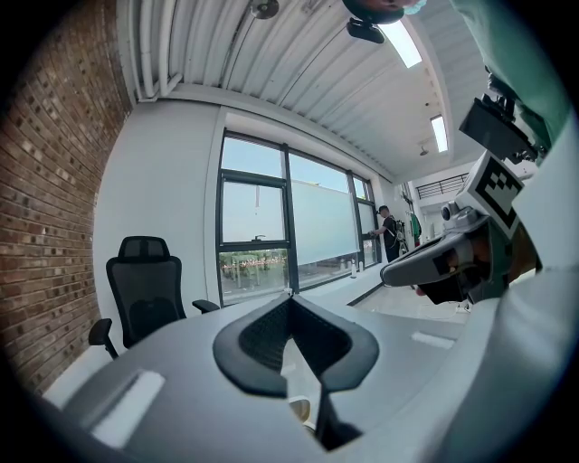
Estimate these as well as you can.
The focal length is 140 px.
* **the spot at (299,278) distance from viewpoint:** 6 feet
* **true distance the spot at (299,278) to the spot at (374,273):** 5 feet
* **the spot at (374,273) camera range:** 8 feet
